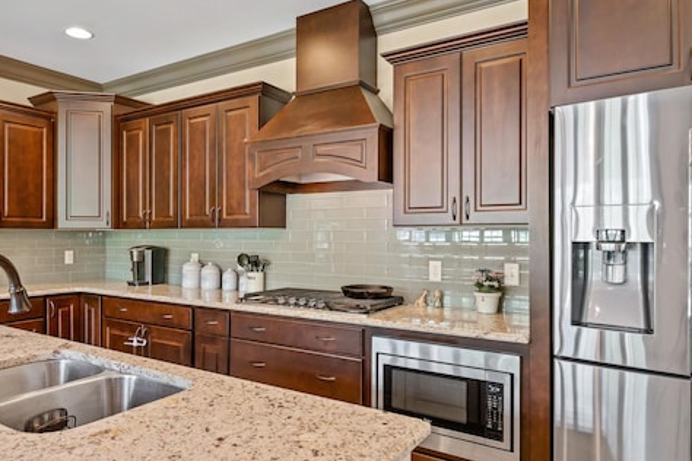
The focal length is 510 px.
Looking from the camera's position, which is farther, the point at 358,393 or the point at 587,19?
the point at 358,393

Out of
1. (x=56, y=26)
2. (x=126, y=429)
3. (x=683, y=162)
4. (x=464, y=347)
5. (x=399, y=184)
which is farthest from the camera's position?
(x=56, y=26)

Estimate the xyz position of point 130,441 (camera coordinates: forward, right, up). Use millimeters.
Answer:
(1007, -438, -429)

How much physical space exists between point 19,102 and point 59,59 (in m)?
0.51

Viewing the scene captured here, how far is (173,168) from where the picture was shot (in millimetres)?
3835

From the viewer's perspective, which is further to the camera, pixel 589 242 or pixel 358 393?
pixel 358 393

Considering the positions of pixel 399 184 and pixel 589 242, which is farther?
pixel 399 184

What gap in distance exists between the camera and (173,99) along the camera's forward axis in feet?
14.4

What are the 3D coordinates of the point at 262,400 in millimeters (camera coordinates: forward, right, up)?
(1283, -215, -433)

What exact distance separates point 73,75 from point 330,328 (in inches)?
138

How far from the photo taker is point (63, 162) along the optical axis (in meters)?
4.04

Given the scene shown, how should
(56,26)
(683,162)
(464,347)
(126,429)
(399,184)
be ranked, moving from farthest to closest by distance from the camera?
(56,26), (399,184), (464,347), (683,162), (126,429)

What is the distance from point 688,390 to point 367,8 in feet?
8.60

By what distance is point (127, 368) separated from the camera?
1.56 meters

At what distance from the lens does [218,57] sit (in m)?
4.02

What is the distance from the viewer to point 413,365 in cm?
250

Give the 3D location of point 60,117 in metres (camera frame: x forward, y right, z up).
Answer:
(4.03, -2.33, 0.92)

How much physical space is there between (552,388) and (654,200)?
0.83 metres

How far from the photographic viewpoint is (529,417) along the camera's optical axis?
2224 millimetres

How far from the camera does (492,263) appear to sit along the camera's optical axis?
292 cm

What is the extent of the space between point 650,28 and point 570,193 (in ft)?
2.17

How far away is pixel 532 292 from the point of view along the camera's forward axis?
2199 millimetres

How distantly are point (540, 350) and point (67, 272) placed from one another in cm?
401
